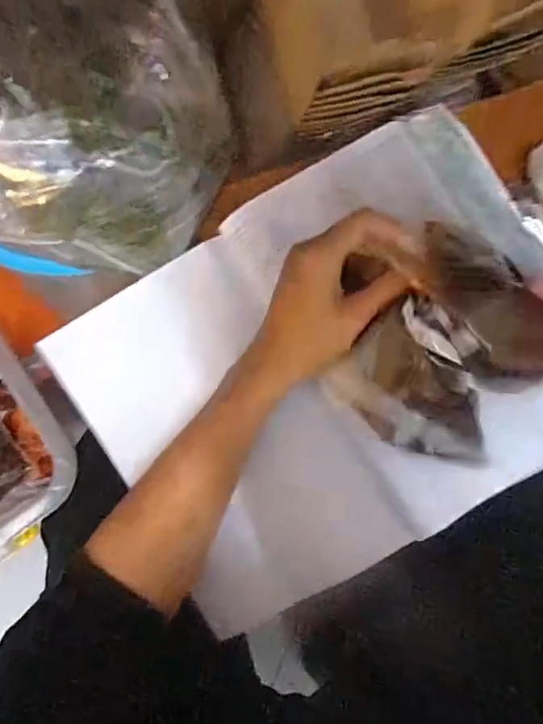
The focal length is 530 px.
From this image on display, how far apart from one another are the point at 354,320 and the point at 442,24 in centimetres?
23.5

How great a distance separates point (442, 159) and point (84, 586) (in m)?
0.442

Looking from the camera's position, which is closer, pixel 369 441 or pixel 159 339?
pixel 369 441

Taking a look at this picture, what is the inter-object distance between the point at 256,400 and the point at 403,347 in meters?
0.107

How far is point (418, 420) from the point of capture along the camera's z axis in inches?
14.88

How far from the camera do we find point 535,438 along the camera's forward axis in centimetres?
40.1

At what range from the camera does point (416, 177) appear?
472mm

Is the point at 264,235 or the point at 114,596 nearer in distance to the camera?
the point at 114,596

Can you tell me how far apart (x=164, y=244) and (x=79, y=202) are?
0.253 feet

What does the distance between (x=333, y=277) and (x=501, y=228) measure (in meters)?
0.182

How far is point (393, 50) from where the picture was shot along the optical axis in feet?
1.454

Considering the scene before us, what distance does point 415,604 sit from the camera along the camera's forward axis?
1.278ft

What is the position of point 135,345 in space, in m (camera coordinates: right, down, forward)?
(-0.117, -0.013, 0.453)

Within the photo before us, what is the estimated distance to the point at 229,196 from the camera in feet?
1.634

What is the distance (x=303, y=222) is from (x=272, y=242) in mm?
30

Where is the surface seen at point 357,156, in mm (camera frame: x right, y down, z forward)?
(68, -165, 465)

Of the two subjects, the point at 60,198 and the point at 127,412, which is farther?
the point at 127,412

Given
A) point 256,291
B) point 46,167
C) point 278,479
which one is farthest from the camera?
point 256,291

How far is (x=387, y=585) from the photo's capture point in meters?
0.400

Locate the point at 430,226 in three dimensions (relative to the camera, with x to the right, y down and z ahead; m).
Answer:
(0.114, -0.096, 0.413)

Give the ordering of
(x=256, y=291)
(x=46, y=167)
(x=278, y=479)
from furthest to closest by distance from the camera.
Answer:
(x=256, y=291), (x=278, y=479), (x=46, y=167)

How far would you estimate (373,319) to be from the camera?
15.00 inches

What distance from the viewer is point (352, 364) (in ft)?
1.247
